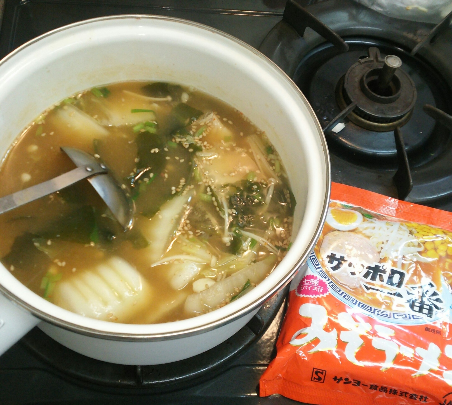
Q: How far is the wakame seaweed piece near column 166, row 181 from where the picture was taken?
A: approx. 34.2 cm
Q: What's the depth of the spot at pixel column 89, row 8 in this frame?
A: approx. 40.3 cm
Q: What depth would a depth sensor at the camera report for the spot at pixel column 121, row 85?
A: approx. 36.4 cm
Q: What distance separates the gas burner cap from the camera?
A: approx. 36.1 cm
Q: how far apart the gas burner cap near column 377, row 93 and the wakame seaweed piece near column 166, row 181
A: approx. 16.0 cm
